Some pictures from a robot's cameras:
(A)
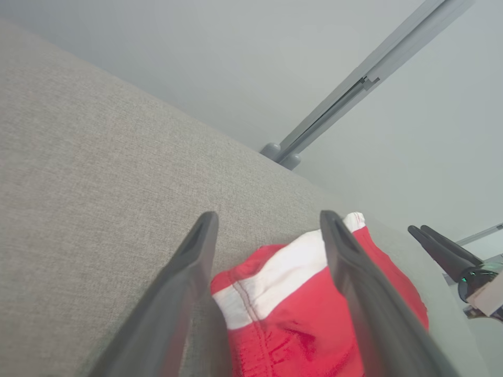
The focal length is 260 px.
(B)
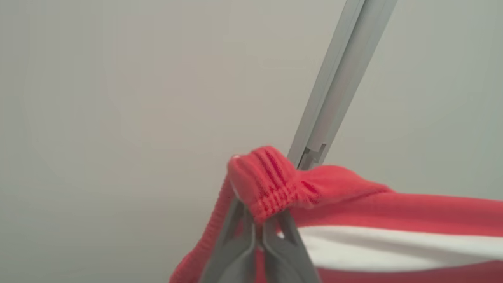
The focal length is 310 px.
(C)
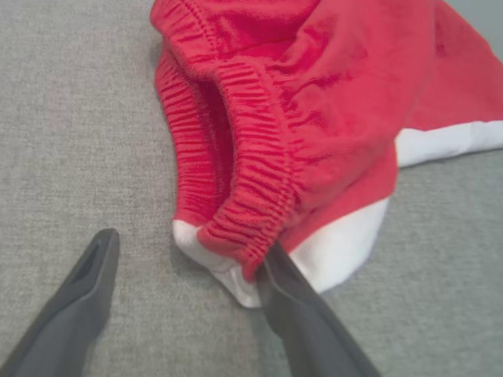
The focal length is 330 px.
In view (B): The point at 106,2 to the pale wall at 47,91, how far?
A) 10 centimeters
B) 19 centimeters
A
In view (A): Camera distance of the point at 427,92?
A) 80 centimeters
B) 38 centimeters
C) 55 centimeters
C
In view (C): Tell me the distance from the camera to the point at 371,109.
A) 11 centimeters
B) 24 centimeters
A
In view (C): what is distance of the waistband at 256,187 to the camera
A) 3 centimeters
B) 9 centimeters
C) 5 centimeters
B
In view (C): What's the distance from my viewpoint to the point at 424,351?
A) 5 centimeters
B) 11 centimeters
B
